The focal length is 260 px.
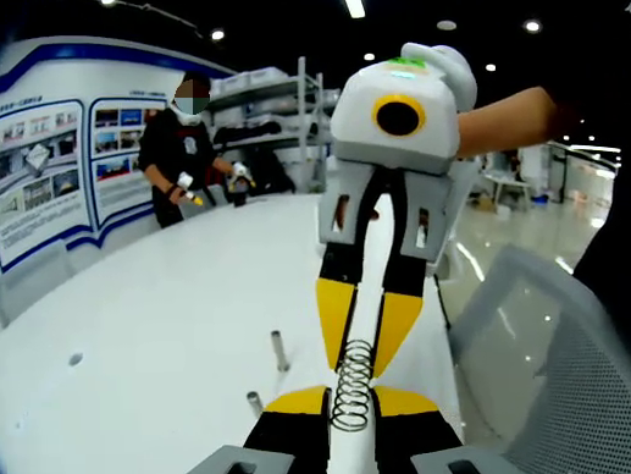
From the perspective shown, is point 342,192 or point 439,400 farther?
point 439,400

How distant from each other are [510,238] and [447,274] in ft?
7.740

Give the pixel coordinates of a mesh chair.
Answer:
(571, 393)

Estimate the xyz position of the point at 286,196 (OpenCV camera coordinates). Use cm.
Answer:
(-20.1, -27.9, 174.5)

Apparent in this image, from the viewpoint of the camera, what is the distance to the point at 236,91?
7.325ft

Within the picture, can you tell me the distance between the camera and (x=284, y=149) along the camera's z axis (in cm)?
247.9

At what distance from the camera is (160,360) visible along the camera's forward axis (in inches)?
11.90

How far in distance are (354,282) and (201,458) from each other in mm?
236

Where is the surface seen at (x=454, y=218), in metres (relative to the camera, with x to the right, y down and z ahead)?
(0.589, -0.093, 0.992)

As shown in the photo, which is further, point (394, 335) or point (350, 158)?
point (350, 158)

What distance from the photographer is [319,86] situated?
2.384 m

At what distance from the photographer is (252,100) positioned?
2651mm

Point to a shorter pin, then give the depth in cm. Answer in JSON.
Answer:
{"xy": [254, 402], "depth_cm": 18.8}

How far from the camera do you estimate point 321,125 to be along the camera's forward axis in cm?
282.3

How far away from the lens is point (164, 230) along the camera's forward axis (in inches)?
44.82

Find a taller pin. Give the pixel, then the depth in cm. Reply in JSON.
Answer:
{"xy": [277, 350], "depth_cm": 28.0}

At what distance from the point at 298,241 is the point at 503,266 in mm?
596

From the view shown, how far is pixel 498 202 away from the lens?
4190 mm

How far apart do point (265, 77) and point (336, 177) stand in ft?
8.658

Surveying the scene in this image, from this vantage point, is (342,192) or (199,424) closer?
(342,192)
